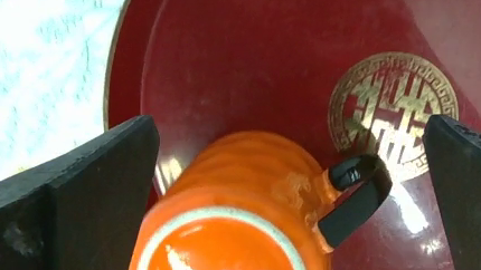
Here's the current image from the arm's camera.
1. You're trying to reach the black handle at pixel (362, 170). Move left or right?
right
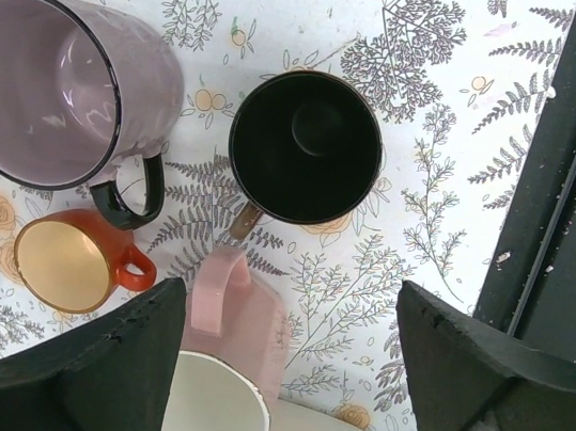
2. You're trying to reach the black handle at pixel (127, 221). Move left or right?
left
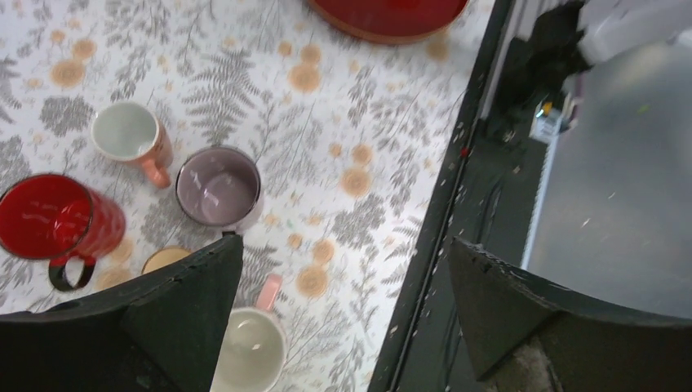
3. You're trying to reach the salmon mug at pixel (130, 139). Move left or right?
left
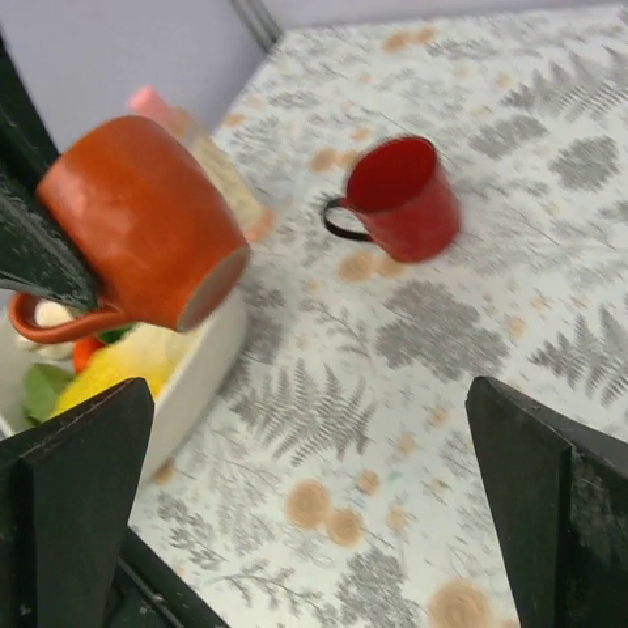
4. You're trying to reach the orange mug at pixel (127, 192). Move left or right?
left
